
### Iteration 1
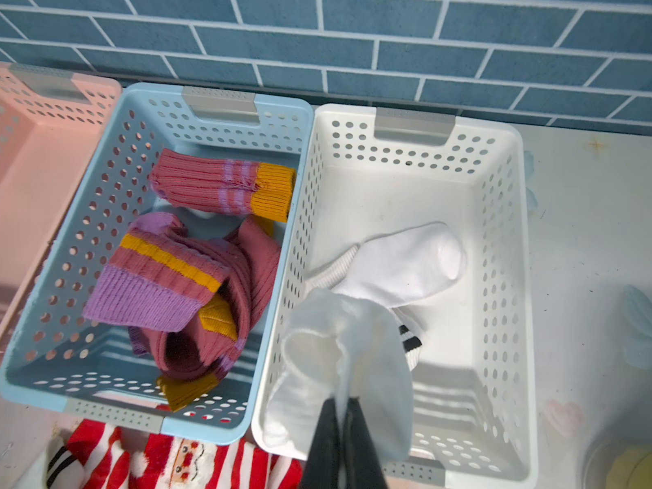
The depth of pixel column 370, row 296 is thirty centimetres.
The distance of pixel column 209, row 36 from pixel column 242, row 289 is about twenty-nine centimetres.
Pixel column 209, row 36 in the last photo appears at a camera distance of thirty-five centimetres.

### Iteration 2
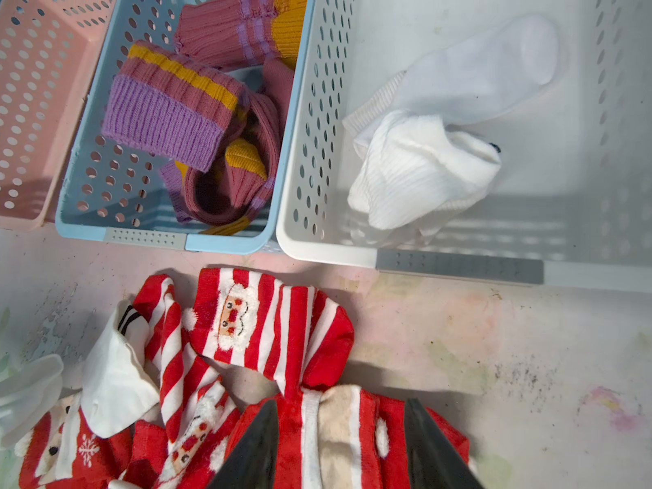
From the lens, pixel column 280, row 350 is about twenty-two centimetres away.

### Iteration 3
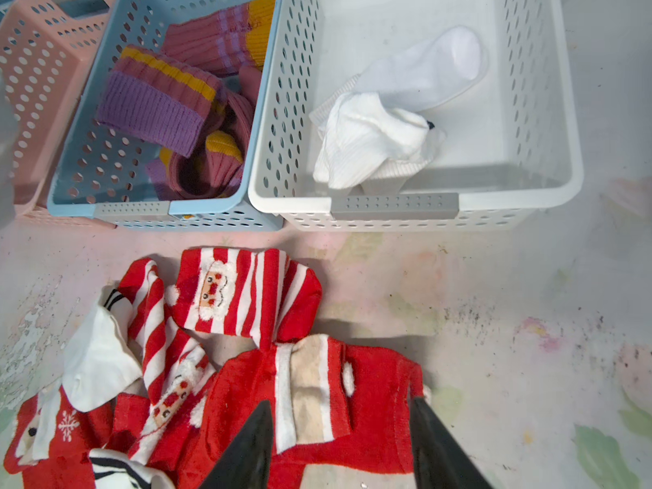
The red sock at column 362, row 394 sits twenty-two centimetres from the camera.
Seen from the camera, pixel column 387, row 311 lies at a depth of twenty-four centimetres.
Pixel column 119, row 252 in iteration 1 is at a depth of twenty-two centimetres.
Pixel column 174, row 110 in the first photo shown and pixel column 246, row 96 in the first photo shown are nine centimetres apart.
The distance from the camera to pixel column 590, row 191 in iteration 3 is twenty-two centimetres.
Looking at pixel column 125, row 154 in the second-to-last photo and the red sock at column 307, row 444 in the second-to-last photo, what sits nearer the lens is the red sock at column 307, row 444 in the second-to-last photo.
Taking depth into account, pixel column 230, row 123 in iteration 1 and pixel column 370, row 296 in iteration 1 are twenty-five centimetres apart.
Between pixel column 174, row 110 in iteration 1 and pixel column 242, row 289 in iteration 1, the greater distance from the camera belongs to pixel column 174, row 110 in iteration 1.
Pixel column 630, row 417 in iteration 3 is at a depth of eighteen centimetres.
